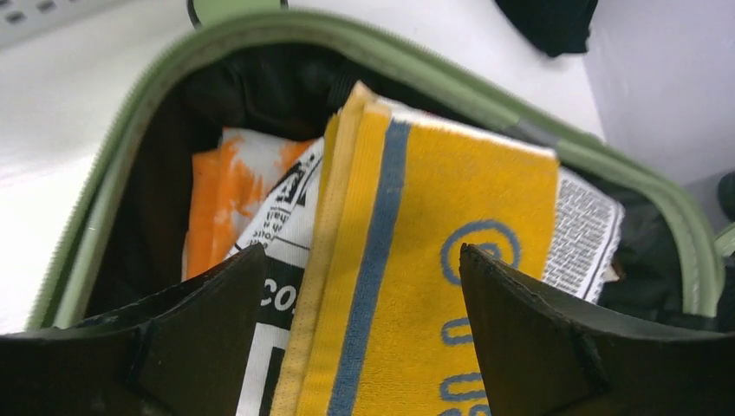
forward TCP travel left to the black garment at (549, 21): 26.4 cm.
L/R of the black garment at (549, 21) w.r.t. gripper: Right.
